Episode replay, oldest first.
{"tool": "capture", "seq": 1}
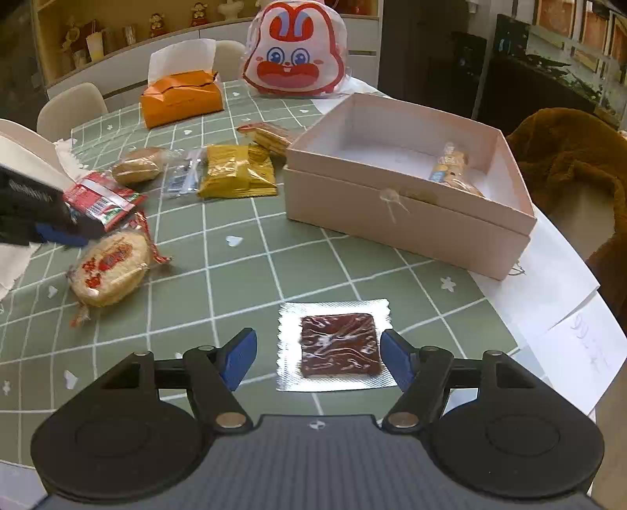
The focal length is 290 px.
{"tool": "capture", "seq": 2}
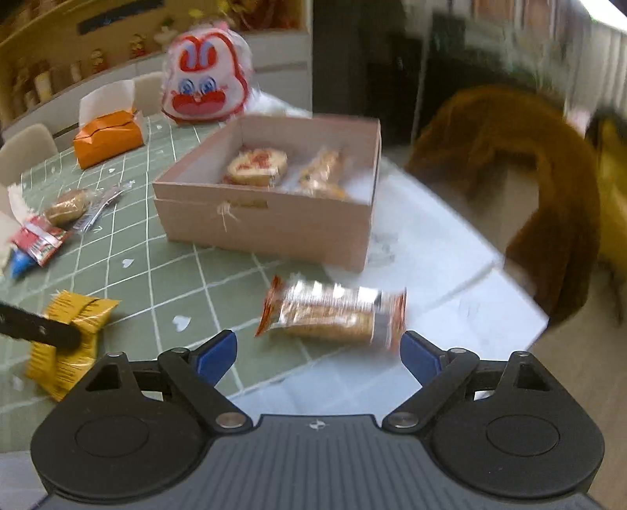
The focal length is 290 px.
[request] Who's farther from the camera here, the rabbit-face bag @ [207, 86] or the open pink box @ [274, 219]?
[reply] rabbit-face bag
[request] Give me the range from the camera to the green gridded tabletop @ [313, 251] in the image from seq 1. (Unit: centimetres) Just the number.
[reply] 23.4
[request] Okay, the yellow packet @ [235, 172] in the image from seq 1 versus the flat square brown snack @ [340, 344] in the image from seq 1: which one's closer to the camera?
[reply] flat square brown snack
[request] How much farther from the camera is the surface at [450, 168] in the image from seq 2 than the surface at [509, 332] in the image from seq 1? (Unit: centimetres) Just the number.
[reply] 42.2
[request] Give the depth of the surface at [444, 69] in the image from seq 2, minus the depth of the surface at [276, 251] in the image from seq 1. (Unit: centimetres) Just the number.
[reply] 140.0
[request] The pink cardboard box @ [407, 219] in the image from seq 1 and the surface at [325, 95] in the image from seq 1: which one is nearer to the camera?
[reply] pink cardboard box @ [407, 219] in the image from seq 1
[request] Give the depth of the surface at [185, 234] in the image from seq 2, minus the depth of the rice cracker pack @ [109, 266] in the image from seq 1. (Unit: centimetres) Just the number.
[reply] 7.4
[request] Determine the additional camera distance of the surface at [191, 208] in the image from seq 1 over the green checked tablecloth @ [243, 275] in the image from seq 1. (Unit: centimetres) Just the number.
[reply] 5.9
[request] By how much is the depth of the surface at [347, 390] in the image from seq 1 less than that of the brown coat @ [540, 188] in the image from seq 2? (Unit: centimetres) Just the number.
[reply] 21.0
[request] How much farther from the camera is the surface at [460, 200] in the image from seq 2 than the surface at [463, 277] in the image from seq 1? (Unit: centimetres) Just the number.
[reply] 39.8
